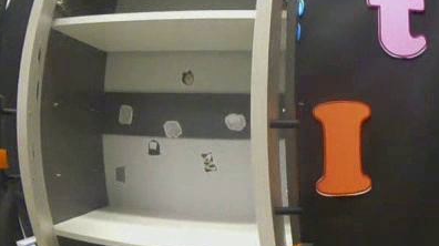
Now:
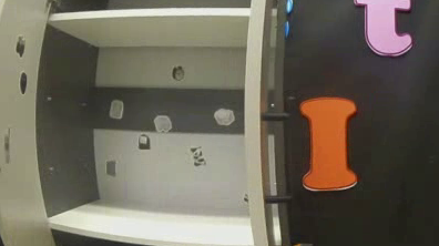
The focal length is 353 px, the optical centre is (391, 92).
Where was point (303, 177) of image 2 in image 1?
[316, 183]
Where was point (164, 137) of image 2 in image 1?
[174, 143]
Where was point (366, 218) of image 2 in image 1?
[381, 225]
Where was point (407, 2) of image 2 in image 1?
[421, 3]
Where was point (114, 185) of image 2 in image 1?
[123, 191]
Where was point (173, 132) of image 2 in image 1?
[183, 137]
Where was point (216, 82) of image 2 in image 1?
[226, 86]
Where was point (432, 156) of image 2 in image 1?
out of view
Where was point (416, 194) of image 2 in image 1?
[432, 199]
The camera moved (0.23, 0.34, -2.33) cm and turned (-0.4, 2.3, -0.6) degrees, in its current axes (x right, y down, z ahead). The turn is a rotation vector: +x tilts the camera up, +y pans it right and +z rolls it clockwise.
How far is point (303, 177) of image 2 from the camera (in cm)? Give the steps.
Same point in image 1: (316, 183)
Lens distortion: too large to triangulate
Depth: about 104.6 cm
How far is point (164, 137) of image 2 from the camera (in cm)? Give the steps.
Same point in image 1: (174, 143)
Lens distortion: too large to triangulate
Depth: about 77.9 cm
